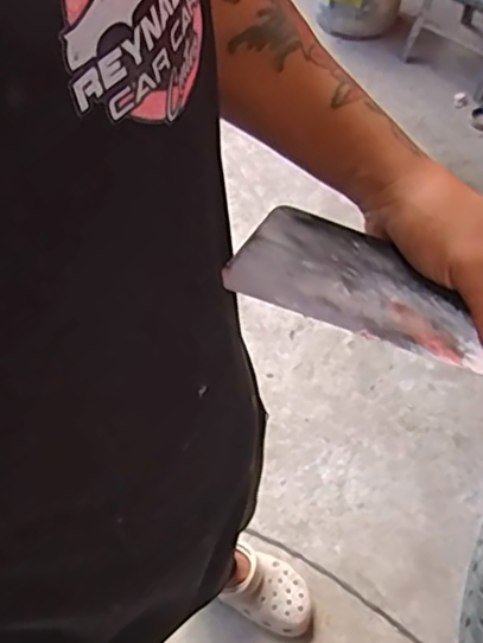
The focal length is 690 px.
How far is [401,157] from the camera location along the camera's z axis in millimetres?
391

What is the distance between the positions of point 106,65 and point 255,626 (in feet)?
3.720

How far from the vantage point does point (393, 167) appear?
39.1 cm

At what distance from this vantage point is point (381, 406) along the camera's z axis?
55.65 inches

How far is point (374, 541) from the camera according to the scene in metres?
1.251

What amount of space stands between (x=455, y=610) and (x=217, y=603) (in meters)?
0.413

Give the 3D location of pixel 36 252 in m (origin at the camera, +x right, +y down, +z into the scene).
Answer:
(-0.100, -0.034, 0.338)

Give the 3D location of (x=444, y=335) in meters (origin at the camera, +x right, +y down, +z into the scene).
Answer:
(0.106, 0.007, 0.363)

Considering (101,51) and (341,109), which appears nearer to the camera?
(101,51)

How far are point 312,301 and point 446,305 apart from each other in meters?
0.084

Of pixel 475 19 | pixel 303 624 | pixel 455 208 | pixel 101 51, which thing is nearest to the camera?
pixel 101 51

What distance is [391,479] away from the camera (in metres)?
1.340

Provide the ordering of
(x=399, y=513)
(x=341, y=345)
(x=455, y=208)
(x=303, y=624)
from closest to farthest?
1. (x=455, y=208)
2. (x=303, y=624)
3. (x=399, y=513)
4. (x=341, y=345)

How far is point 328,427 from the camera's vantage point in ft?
4.538

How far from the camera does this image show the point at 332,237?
40.4cm

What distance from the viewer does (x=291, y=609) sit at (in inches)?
44.96

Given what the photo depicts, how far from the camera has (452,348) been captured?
1.173 feet

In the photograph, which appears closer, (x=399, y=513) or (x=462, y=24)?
(x=399, y=513)

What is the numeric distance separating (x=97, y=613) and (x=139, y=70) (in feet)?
0.876

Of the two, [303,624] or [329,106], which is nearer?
[329,106]

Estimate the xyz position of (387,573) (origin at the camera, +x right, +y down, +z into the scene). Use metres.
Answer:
(0.259, 0.447, 1.211)

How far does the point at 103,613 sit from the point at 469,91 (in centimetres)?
189.9

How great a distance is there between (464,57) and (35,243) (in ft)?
6.338
